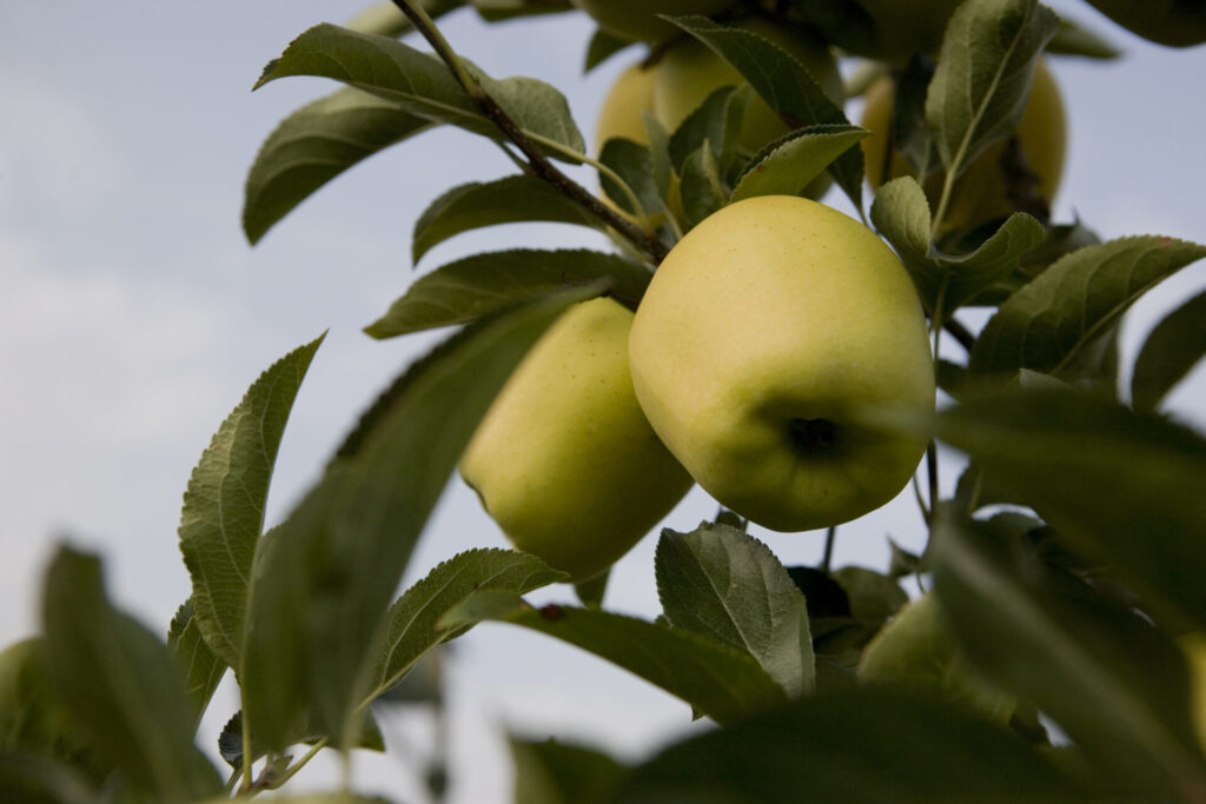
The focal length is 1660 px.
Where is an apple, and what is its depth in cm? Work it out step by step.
Pixel: (783, 361)
Endpoints: (737, 203), (832, 523)
Apparent size = √((832 - 737)² + (523 - 203)²) = 334 px
Physical size ≈ 8.3 cm
Distance from the camera = focal length × physical size / apparent size = 1660 × 8.3 / 334 = 41.3 cm
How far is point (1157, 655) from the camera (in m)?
0.243
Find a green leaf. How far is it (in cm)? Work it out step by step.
Pixel: (366, 537)
Endpoints: (254, 732), (558, 294)
Apparent size = √((558 - 254)² + (732 - 294)²) = 533 px
Physical size ≈ 8.7 cm
Distance from the camera = focal length × physical size / apparent size = 1660 × 8.7 / 533 = 27.1 cm
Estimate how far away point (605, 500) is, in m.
0.485
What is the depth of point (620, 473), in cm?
48.3
